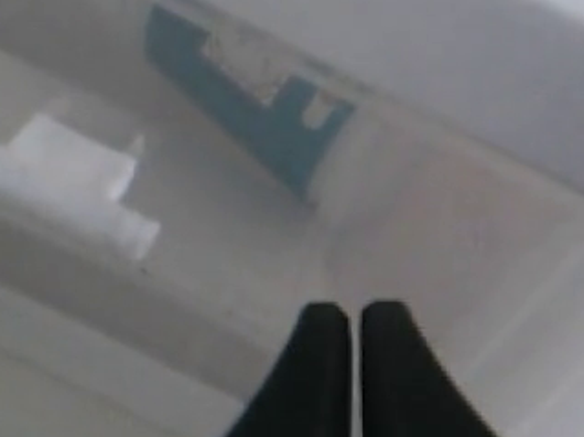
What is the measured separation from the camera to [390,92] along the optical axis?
0.089m

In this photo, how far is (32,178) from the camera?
121mm

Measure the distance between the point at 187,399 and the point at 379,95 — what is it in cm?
8.0

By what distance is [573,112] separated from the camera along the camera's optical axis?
84 mm

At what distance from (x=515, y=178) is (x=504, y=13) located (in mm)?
19

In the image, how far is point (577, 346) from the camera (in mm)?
122

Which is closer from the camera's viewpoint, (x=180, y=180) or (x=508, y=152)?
(x=508, y=152)

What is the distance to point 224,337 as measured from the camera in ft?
0.476

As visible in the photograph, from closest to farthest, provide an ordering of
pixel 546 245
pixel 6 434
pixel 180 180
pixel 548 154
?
pixel 548 154 < pixel 546 245 < pixel 180 180 < pixel 6 434

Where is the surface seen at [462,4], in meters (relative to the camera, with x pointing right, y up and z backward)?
(0.016, 0.020, -0.081)

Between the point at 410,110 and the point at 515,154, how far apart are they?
0.037 feet

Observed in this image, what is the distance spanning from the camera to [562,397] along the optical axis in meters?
0.130

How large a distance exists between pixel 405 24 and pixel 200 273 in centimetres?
6.9

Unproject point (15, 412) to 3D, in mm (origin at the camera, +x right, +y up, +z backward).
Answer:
(-52, -36, -183)

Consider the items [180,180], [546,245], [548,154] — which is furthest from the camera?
[180,180]

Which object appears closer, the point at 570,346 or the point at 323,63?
the point at 323,63

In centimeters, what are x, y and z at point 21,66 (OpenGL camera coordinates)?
(-4.4, 2.5, -15.0)

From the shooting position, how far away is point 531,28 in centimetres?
8.0

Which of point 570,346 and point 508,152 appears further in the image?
point 570,346

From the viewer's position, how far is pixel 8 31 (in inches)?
5.95

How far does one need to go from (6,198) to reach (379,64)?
0.193ft

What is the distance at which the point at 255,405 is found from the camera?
0.092 meters
